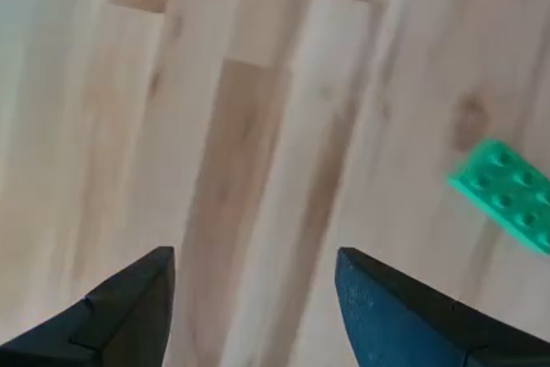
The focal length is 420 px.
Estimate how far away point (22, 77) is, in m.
0.28
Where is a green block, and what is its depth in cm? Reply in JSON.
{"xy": [519, 195], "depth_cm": 22.4}
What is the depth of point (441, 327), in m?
0.07
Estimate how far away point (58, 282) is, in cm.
28.5
